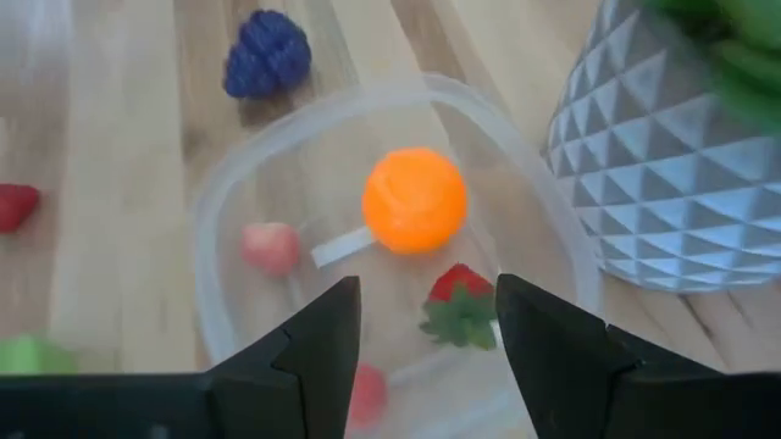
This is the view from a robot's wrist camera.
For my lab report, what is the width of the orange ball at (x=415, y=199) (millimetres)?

~52 millimetres

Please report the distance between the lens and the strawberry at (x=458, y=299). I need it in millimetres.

~176 millimetres

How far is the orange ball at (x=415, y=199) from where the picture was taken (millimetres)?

~184 millimetres

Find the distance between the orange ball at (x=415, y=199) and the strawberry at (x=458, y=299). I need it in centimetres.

~4.9 centimetres

